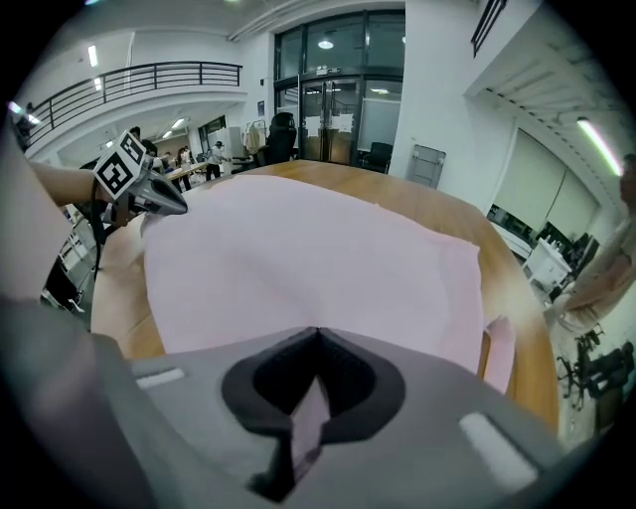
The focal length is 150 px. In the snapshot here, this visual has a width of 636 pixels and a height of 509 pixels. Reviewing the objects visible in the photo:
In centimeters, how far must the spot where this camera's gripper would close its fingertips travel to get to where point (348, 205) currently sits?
18.3

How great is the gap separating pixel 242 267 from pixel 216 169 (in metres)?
6.10

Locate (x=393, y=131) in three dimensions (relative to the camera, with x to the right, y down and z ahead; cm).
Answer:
(162.3, -272.8, 255.7)

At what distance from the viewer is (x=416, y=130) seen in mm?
2112

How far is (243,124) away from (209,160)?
170.9 centimetres

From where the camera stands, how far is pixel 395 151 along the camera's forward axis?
8.465 feet

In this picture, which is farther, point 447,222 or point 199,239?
point 447,222

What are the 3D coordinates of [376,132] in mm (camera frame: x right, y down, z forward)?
(1306, -2827, 2770)

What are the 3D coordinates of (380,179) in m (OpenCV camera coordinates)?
(0.241, -0.300, 0.535)

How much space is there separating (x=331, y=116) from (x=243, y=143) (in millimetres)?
2967

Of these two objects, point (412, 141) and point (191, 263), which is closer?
point (191, 263)

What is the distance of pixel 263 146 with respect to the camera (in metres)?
1.24

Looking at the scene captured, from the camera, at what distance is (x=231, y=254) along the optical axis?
0.485 ft

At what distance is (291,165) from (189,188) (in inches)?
72.72

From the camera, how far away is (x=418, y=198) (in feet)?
1.33

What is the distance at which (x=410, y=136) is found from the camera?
2.24 meters

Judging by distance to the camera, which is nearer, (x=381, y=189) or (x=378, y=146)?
(x=381, y=189)

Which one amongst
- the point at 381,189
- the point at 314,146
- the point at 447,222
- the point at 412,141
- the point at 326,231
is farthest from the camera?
the point at 314,146

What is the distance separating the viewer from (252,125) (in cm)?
361.4

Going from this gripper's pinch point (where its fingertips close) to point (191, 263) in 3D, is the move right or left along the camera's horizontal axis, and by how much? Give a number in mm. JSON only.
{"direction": "left", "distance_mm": 138}

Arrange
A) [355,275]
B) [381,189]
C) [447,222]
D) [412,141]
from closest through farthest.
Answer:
[355,275] → [447,222] → [381,189] → [412,141]

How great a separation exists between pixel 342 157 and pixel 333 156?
10.54 inches

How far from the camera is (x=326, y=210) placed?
210 mm

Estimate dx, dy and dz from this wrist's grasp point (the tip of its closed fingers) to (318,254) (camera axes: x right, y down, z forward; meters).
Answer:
(0.006, -0.053, 0.042)

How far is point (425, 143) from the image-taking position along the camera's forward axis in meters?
2.16

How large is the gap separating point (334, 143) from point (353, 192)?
4072 mm
